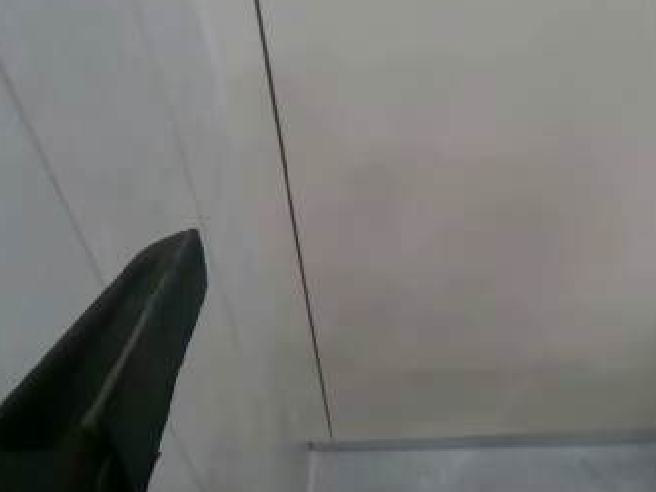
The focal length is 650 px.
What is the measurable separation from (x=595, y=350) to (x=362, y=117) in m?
0.366

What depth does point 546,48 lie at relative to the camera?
425mm

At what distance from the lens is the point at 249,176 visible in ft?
1.678

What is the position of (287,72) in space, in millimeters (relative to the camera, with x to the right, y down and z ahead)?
(-26, -118, 450)

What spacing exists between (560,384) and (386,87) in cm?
40.3

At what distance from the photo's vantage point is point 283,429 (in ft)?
2.063

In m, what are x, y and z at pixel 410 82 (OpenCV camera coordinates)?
(0.058, -0.113, 0.449)

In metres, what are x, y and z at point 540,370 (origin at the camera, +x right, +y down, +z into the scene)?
(0.228, 0.134, 0.662)

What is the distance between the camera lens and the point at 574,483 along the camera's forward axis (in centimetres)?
73.5

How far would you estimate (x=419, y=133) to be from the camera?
47.5 cm

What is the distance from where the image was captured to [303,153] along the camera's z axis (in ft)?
1.615

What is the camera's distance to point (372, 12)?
16.44 inches

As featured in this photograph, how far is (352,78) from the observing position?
449 mm

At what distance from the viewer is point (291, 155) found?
495mm
